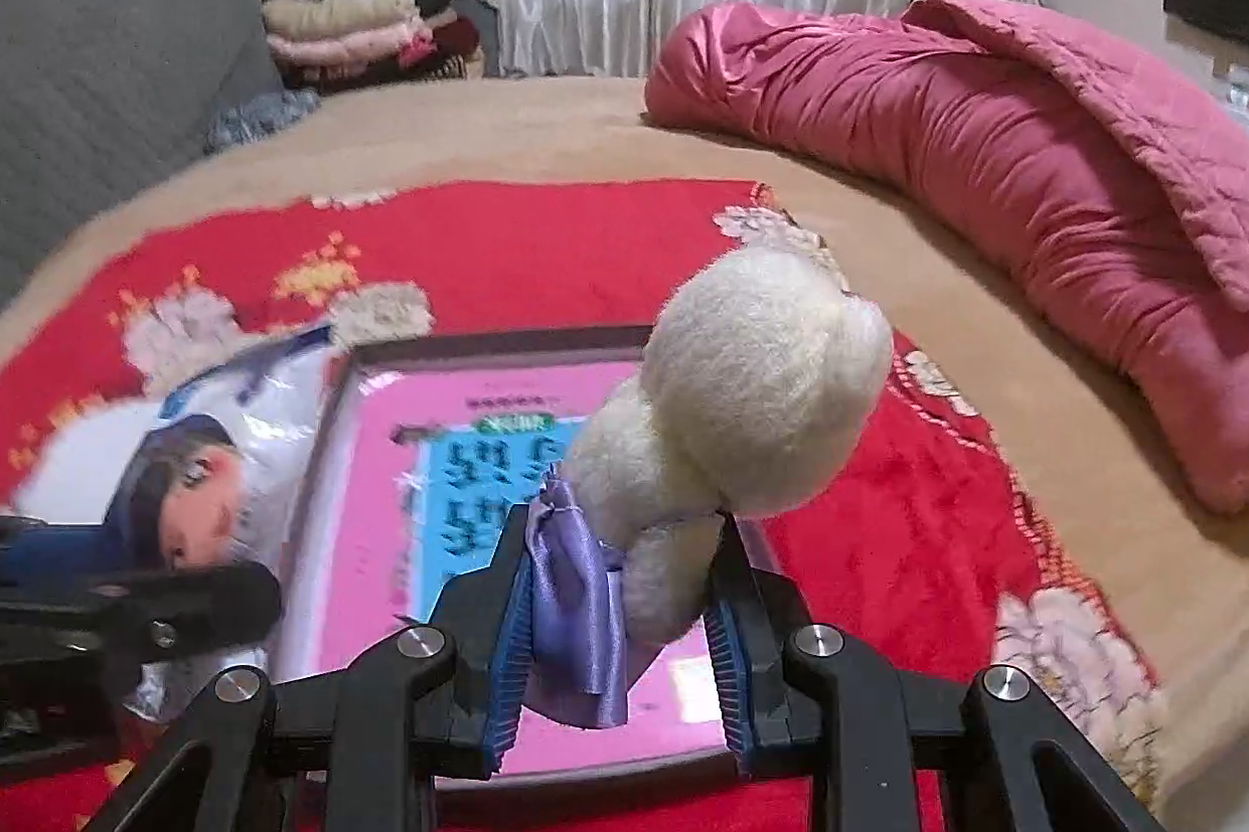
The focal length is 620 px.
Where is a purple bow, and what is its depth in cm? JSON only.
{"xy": [583, 674], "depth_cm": 9.3}
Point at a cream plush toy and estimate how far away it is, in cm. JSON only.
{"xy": [756, 387], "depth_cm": 8.9}
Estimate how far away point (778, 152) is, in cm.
103.8
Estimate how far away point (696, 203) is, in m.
0.74
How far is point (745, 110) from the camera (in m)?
1.02
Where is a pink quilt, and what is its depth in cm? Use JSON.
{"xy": [1091, 170], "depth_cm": 46.1}
